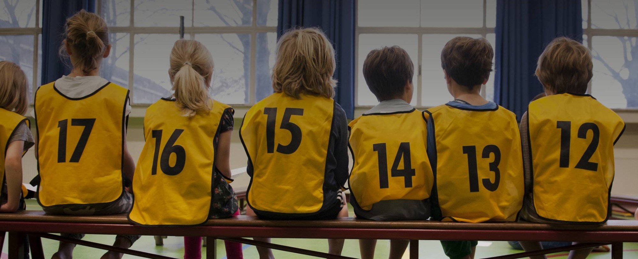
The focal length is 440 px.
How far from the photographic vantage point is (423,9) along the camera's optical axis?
20.4ft

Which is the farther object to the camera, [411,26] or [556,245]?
[411,26]

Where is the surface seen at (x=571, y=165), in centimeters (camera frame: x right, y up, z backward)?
(94, -13, -163)

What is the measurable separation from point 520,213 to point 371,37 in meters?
4.76

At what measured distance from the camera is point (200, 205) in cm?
169

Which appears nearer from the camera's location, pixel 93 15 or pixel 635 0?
pixel 93 15

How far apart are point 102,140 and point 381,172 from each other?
112 centimetres

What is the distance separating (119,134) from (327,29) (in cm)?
440

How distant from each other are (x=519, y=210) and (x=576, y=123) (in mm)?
394

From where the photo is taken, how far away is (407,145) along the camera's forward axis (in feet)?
5.54

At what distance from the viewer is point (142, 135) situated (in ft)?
20.1

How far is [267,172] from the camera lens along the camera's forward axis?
1683mm

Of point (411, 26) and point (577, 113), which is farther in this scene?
point (411, 26)

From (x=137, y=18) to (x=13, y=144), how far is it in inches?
200

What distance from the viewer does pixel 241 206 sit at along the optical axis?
14.1 ft

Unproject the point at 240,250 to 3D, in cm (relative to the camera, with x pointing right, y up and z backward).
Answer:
(-36, -55, -199)

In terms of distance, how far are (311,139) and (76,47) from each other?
1078mm

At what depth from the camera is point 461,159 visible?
167 centimetres

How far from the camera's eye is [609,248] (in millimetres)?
3258

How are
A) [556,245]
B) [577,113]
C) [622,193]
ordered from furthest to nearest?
[622,193] > [556,245] > [577,113]

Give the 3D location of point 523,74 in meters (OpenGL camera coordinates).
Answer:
(2.68, 0.72, -5.73)

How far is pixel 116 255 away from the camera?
1876 mm

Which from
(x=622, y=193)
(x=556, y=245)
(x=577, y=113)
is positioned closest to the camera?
(x=577, y=113)
